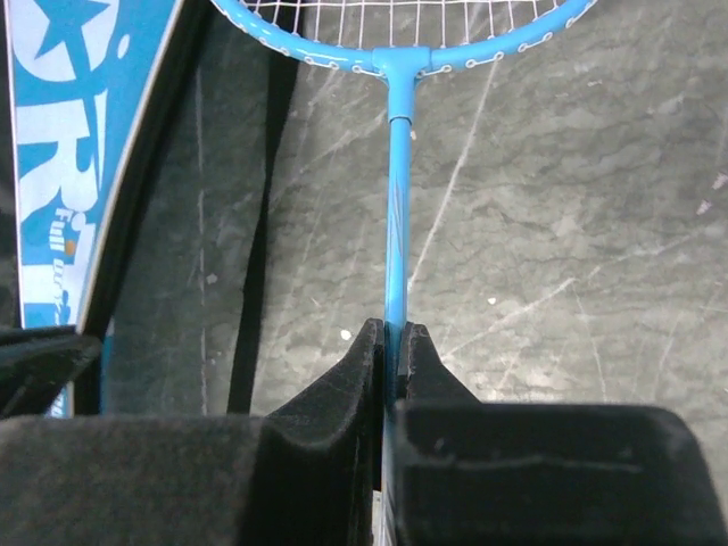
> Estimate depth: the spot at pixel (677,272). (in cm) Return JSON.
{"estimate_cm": 23}
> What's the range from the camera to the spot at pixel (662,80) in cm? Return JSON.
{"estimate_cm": 23}
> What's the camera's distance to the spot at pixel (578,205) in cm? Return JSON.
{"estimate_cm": 25}
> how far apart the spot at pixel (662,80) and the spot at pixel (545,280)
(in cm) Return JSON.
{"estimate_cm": 12}
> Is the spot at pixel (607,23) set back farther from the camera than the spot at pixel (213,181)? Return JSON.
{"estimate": false}
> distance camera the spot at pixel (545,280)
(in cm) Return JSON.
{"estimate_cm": 26}
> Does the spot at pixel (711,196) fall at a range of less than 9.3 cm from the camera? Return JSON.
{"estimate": false}
